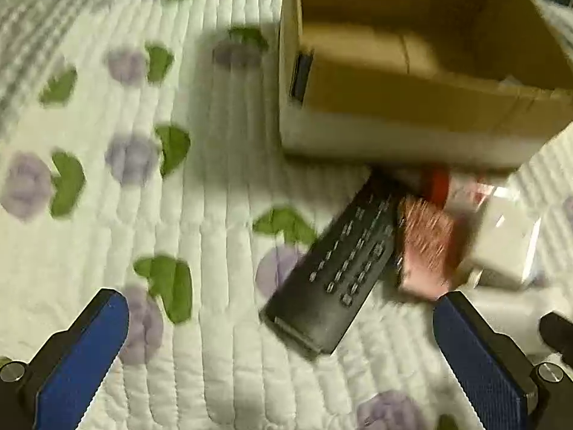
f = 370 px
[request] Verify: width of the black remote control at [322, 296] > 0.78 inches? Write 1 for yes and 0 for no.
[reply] 1
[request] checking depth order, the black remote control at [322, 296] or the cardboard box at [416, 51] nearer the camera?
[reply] the black remote control
